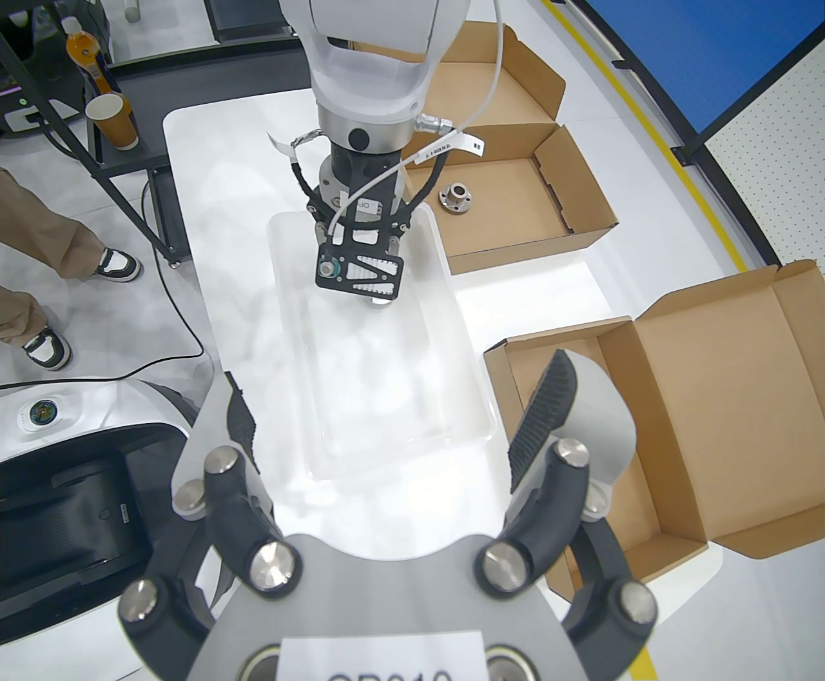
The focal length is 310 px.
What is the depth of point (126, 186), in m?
1.05
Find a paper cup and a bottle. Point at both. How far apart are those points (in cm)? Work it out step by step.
Paper cup: pixel (107, 109), depth ~ 58.4 cm
Bottle: pixel (104, 78), depth ~ 62.6 cm
Offset in the image plane ~ 13.5 cm
Depth offset = 62.6 - 58.4 = 4.2 cm
Total distance = sqrt(offset in the image plane**2 + depth offset**2) = sqrt(13.5**2 + 4.2**2) = 14.1 cm
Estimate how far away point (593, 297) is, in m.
0.51
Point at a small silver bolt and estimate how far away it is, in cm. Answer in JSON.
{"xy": [138, 599], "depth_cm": 5.8}
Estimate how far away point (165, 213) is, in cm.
102.0
